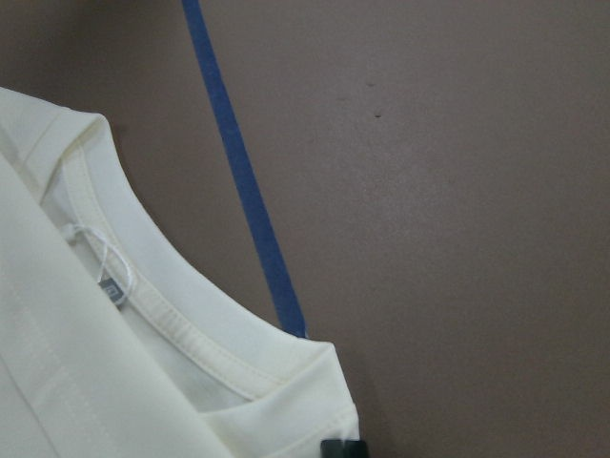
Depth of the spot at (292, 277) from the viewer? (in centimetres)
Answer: about 19.1 cm
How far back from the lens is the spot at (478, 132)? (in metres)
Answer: about 0.216 m
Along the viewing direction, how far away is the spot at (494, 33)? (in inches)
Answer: about 9.6 in
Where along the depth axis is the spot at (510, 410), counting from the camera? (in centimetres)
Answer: about 15.9 cm
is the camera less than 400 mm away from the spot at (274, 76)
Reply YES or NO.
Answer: YES
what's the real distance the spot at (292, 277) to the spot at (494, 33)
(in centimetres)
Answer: about 17.7 cm
